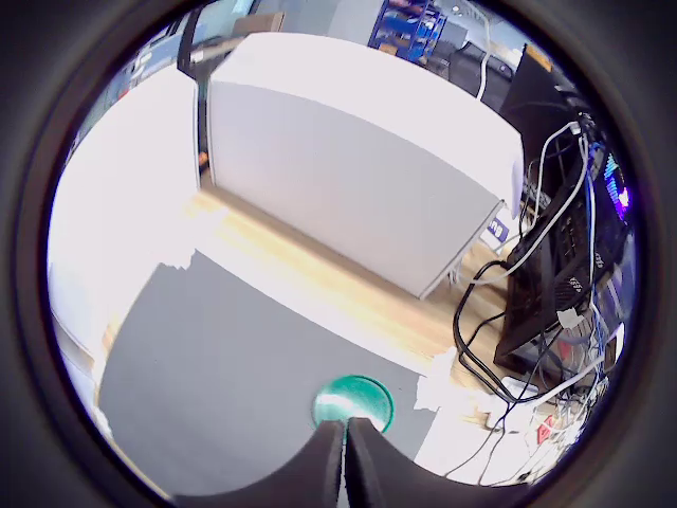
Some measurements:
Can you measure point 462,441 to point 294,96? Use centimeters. About 43 centimeters.
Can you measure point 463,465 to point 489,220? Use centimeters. About 31 centimeters.
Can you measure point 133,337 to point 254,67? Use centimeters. About 35 centimeters.
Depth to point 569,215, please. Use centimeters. That's 25 centimeters.
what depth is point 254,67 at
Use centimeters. Roughly 23 centimeters.
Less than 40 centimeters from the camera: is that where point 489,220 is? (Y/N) Y
